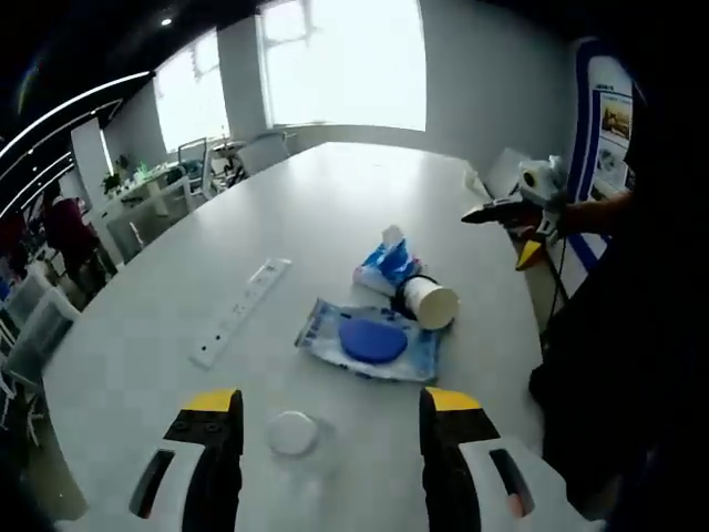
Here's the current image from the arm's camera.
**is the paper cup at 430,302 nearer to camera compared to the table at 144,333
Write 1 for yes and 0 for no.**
1

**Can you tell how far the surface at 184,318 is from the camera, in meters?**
0.442 m

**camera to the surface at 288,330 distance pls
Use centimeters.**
41.1 cm

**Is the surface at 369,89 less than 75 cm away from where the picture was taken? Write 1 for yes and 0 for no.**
0

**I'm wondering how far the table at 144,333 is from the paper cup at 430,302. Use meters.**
0.632 m

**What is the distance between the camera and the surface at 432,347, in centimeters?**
35.1 cm

